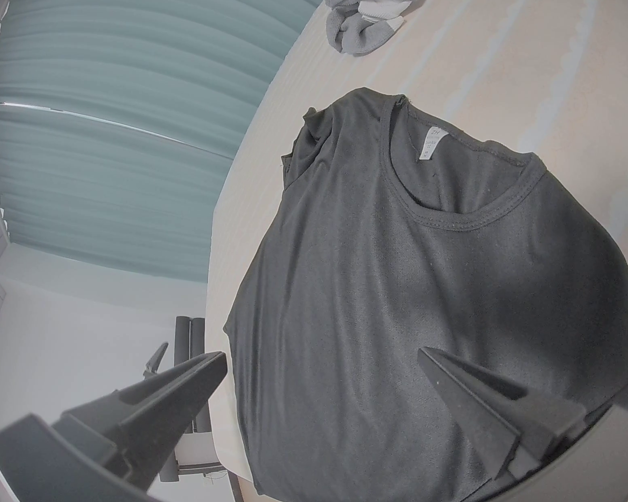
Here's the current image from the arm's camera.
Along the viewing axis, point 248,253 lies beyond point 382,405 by 14.6 inches.
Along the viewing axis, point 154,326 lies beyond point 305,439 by 66.4 inches.
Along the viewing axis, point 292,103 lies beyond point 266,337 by 7.0 inches.
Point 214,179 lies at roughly 62.2 inches from the camera.
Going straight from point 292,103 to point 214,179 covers 52.2 inches.
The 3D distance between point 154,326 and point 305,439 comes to 97.9 inches.
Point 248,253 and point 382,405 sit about 17.6 inches from each other.
